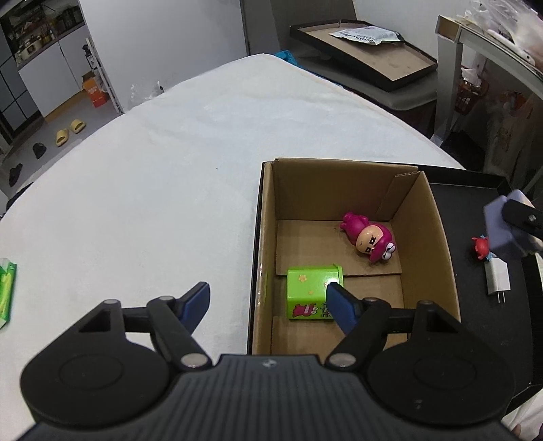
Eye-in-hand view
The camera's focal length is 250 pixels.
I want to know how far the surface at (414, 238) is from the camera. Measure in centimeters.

21.9 cm

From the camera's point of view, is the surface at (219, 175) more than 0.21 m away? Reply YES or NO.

YES

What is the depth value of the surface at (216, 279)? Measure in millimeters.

270 mm

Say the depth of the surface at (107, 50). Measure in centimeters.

88.1 cm

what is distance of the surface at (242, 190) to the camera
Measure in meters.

0.335 m

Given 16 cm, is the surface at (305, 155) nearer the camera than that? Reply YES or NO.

NO

